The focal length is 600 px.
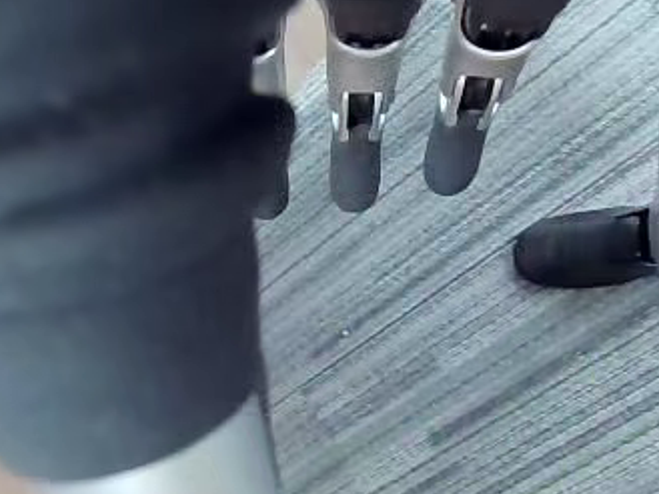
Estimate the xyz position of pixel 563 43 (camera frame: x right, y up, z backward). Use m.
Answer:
(0.213, 0.183, -0.615)

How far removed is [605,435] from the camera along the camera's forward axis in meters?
0.54

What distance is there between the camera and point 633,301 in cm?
55.9

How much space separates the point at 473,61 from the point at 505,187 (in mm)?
491

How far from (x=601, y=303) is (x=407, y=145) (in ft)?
0.79

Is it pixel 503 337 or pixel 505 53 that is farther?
pixel 503 337

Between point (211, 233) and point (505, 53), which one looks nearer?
point (211, 233)

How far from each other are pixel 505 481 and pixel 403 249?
0.809 feet

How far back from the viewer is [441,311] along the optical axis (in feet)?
2.00

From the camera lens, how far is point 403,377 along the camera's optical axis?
23.98 inches

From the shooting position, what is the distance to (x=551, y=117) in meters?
0.61

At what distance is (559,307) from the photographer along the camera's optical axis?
577 mm

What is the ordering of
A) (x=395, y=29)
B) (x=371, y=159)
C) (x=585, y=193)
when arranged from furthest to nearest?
(x=585, y=193)
(x=371, y=159)
(x=395, y=29)

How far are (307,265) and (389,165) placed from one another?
0.13 m

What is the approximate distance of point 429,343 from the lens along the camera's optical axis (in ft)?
1.99

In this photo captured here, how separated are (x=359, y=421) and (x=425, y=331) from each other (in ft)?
0.38

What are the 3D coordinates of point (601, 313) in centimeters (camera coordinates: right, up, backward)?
(24.4, -6.1, -56.4)

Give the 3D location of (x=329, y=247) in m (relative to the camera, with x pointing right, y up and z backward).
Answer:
(-0.002, -0.001, -0.657)

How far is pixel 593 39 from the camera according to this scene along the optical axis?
0.61 m

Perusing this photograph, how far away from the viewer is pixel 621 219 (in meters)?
0.53

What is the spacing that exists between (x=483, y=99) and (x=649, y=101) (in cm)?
49.9

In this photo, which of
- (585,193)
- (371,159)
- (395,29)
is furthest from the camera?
(585,193)

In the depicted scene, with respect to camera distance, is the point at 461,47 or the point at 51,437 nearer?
the point at 51,437
